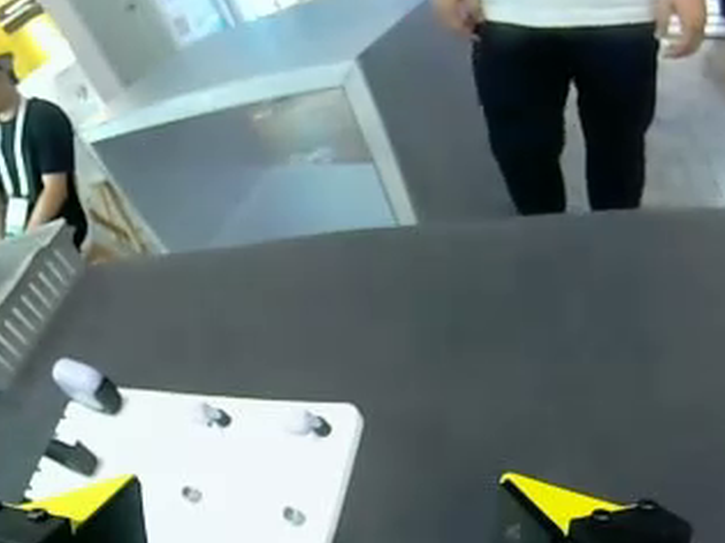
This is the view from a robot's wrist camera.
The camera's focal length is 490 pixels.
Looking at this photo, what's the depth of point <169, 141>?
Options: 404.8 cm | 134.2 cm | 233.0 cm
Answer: 134.2 cm
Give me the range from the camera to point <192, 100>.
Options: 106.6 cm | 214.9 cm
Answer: 106.6 cm
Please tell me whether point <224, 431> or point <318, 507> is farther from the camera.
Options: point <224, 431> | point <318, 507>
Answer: point <224, 431>
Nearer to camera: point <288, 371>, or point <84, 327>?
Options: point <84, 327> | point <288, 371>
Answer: point <288, 371>
